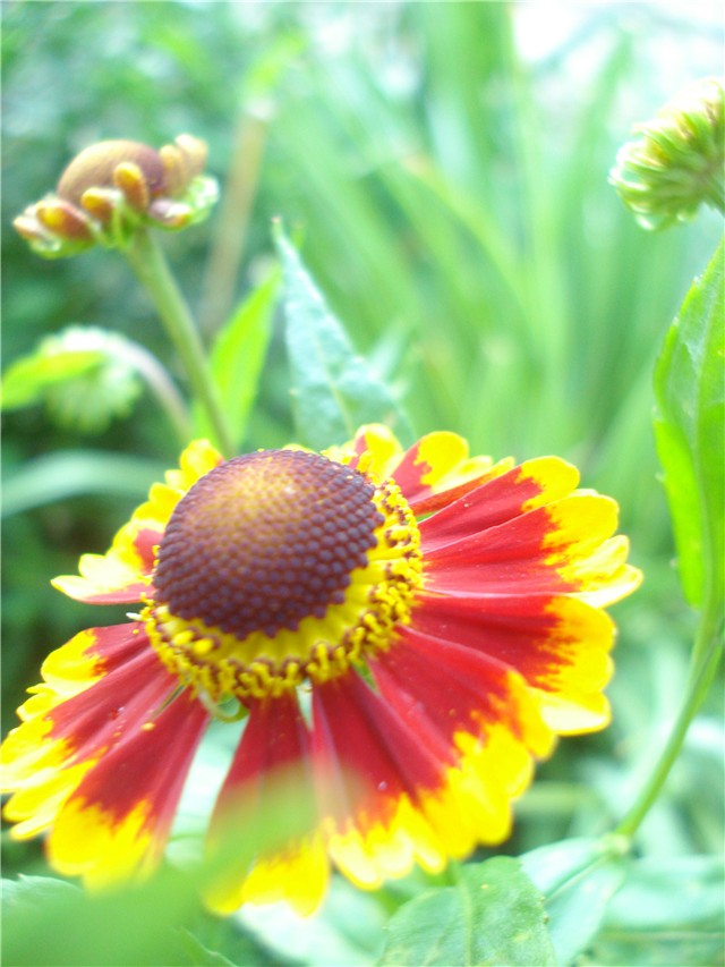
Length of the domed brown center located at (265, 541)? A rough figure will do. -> 19mm
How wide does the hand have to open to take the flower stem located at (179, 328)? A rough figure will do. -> 3mm
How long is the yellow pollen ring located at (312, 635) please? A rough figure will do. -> 21mm
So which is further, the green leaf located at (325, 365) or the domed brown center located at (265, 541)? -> the green leaf
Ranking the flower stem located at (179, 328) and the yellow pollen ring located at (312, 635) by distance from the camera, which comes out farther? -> the flower stem
